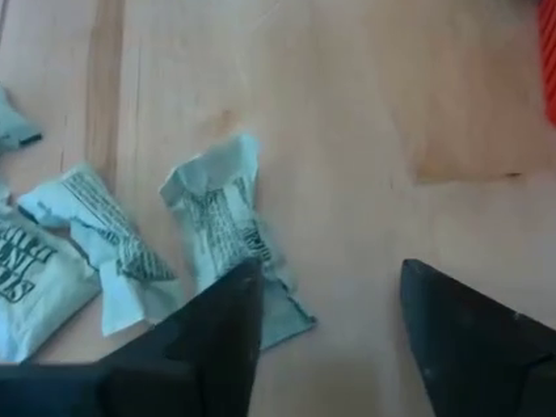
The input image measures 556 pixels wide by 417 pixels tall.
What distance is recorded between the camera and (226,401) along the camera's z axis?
7.1 centimetres

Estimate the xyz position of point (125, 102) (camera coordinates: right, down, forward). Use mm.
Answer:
(-50, -35, 140)

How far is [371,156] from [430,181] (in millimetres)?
19

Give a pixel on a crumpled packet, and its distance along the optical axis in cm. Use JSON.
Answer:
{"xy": [219, 213], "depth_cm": 11.9}

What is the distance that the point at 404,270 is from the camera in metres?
0.103

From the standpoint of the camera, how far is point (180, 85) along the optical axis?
0.143 meters

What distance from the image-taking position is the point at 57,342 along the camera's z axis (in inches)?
4.30

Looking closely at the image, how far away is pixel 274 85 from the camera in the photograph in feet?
0.463

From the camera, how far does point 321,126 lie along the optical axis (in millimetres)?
134

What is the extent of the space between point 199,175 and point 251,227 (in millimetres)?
23

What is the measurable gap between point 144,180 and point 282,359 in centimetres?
6.5

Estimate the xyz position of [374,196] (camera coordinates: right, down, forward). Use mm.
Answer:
(28, -4, 123)

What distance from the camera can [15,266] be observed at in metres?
0.113

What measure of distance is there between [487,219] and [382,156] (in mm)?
35

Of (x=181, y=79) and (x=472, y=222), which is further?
(x=181, y=79)

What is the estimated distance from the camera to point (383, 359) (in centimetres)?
10.5

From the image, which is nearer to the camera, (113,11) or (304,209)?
(304,209)
